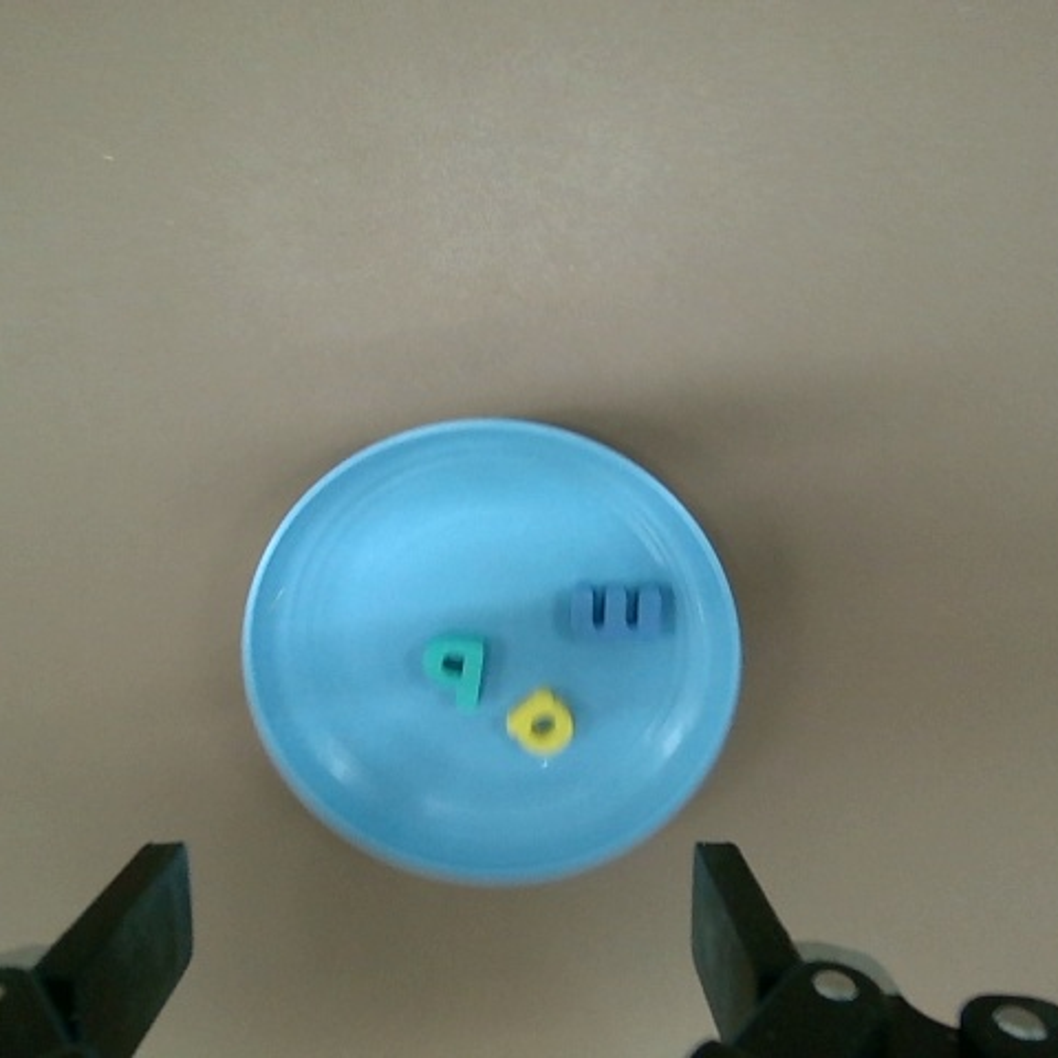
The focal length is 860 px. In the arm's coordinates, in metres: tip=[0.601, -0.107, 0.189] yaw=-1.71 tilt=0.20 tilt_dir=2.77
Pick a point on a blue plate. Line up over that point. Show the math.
Blue plate: pixel (514, 538)
Going straight down, the gripper lands at: (495, 557)
Offset right in the image ~ 0.008 m
Offset up in the image ~ 0.008 m
Image right, in the arm's axes = (cos(yaw), sin(yaw)) = (cos(-1.71), sin(-1.71)) = (-0.139, -0.990)
Image up, in the arm's axes = (-sin(yaw), cos(yaw)) = (0.990, -0.139)
Move = offset right * image right + offset up * image up = 0.008 * (-0.139, -0.990) + 0.008 * (0.990, -0.139) = (0.007, -0.009) m
Target = tip + move = (0.601, -0.107) + (0.007, -0.009) = (0.608, -0.116) m
Distance to move = sqrt(0.007**2 + (-0.009)**2) = 0.011 m
Lined up already (within 0.02 m)? 0.011 < 0.02, so yes
